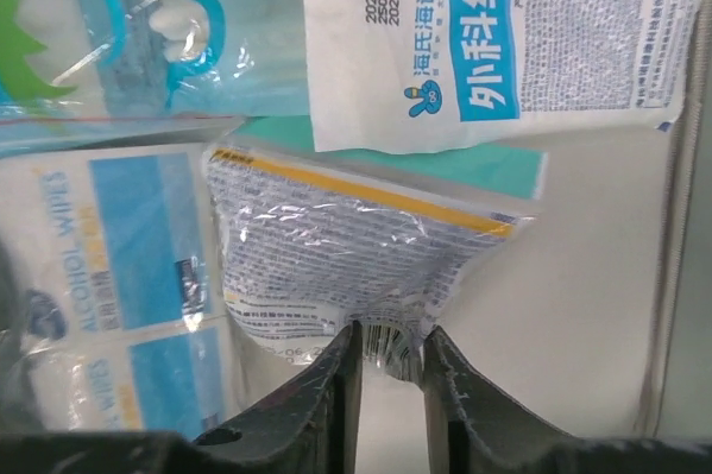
Prompt: Tell me which way, left or right, the TCP should go for the crinkled silver foil packet at (342,254).
Response: left

Prompt: Let me know the depth of the crinkled silver foil packet at (342,254). Give it in cm.
Response: 12.7

